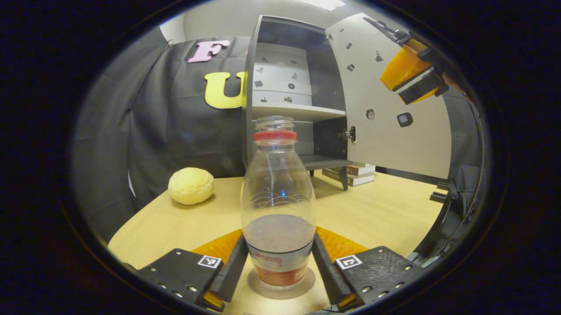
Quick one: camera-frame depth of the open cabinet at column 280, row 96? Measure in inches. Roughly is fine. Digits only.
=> 26
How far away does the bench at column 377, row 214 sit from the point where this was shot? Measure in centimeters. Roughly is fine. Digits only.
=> 30
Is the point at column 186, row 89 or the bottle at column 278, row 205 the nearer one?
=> bottle at column 278, row 205
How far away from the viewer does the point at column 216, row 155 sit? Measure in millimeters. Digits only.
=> 709
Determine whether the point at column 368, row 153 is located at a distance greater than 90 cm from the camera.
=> no
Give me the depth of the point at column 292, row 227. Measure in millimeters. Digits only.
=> 94
